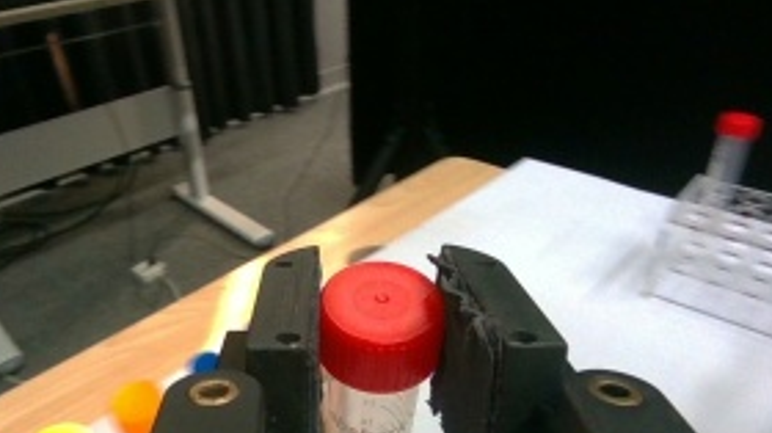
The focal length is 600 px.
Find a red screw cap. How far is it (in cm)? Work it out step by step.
Position in the image: (381, 337)
Edges: (381, 263), (381, 390)
Size in pixels = 390 - 263 = 127 px
Real size: about 1.9 cm
Distance from the camera = focal length * real size / size in pixels = 600 * 1.9 / 127 = 9.0 cm
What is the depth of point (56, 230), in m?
1.880
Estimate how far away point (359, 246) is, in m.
0.581
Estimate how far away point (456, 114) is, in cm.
152.2
